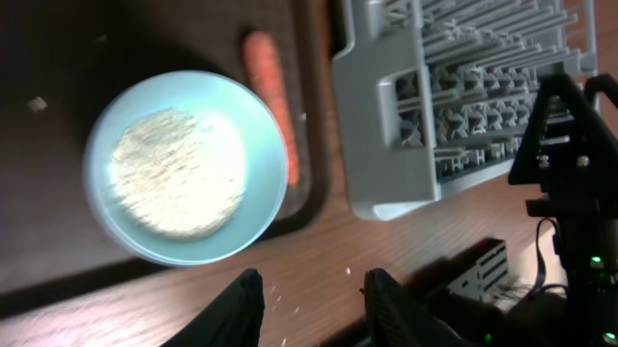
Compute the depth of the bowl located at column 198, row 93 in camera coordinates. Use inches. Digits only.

8.3

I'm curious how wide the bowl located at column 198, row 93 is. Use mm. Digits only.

121

